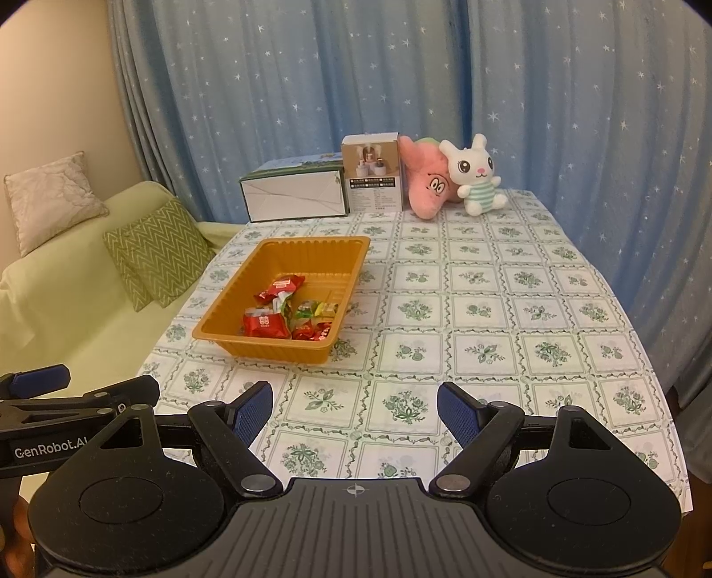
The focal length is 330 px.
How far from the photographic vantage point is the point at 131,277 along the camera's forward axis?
1.199 metres

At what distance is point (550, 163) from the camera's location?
81.7cm

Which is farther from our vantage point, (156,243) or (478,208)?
(156,243)

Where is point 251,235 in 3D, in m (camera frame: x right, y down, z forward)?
(-0.263, -0.183, 0.804)

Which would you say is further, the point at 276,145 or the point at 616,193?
the point at 276,145

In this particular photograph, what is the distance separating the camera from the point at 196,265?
4.415 ft

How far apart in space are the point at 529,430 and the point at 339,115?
118.1 centimetres

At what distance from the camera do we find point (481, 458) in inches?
2.56

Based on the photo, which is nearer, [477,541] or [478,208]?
[477,541]

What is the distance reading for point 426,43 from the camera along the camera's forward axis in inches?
26.44

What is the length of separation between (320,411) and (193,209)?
4.915 feet

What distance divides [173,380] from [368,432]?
0.315 m

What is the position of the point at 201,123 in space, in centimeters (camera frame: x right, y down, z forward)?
(-68.3, -82.1, 120.1)

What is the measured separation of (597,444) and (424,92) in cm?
97.4

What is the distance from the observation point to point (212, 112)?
115.7 cm

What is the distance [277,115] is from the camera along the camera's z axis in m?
1.042

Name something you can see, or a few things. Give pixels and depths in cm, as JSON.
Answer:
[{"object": "small product box", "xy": [374, 178], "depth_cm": 76.3}, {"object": "white bunny plush", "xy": [476, 178], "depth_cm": 69.0}, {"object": "orange plastic tray", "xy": [232, 294], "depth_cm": 52.0}, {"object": "white box", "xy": [294, 196], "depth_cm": 80.6}, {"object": "green floral cloth", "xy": [490, 311], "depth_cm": 49.1}, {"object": "pink plush", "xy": [427, 182], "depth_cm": 74.5}]

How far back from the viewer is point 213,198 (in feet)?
4.746
